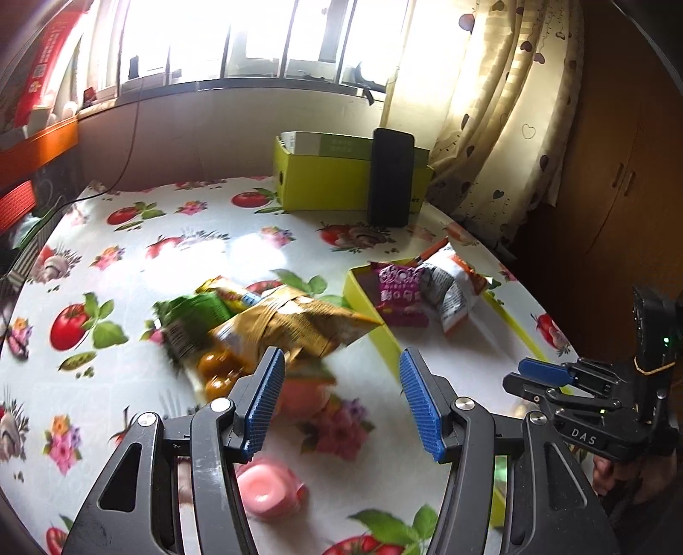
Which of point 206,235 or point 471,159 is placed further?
point 471,159

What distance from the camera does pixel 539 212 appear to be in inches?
30.07

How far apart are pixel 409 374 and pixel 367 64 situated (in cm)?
76.9

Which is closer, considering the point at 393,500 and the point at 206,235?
the point at 393,500

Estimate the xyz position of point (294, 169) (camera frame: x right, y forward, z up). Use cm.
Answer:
(-6.8, 36.2, 17.5)

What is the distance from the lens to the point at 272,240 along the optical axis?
1.106 ft

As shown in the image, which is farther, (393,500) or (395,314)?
(395,314)

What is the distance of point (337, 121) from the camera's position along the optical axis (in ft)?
1.855

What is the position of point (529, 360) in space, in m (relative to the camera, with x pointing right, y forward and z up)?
(0.181, 0.194, -0.071)

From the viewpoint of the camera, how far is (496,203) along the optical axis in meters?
0.767

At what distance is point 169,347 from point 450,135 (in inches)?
31.03

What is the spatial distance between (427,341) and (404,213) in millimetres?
248

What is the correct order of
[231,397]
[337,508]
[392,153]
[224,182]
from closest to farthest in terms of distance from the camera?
[231,397]
[337,508]
[392,153]
[224,182]

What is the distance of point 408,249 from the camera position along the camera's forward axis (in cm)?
38.0

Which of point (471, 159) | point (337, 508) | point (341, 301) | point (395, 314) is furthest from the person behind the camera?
point (471, 159)

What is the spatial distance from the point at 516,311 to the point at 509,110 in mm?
646

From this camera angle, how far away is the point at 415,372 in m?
0.098

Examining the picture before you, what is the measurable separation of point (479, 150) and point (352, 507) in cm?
81.9

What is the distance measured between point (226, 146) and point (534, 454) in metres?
0.692

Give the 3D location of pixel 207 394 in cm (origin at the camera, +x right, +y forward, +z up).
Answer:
(-9.4, 16.0, -7.7)

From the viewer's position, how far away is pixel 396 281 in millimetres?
249

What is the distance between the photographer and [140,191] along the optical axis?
407 mm

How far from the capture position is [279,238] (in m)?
0.343
